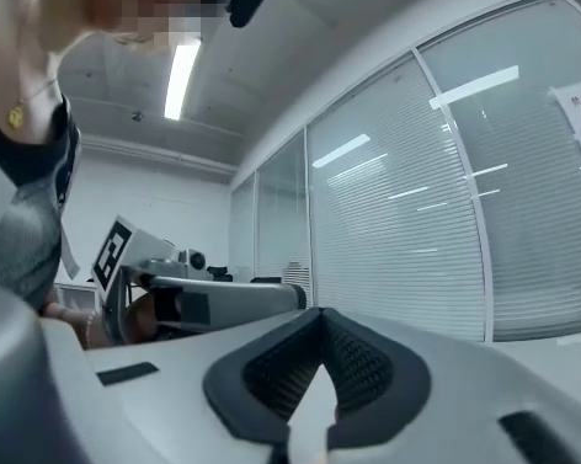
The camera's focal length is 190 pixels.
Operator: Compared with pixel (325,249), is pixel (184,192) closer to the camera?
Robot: no
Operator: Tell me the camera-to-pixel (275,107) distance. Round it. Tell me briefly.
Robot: Relative to the camera, pixel (275,107) sits at a depth of 7 feet.
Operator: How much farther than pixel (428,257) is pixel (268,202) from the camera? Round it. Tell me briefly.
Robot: Seen from the camera, pixel (268,202) lies further off than pixel (428,257) by about 4 feet.
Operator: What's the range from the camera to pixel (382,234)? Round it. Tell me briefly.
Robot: Along the camera's viewing axis, pixel (382,234) is 3 feet out.
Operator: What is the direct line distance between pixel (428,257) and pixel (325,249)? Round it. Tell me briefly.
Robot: In the real scene, pixel (428,257) and pixel (325,249) are separated by 2 feet, point to point.
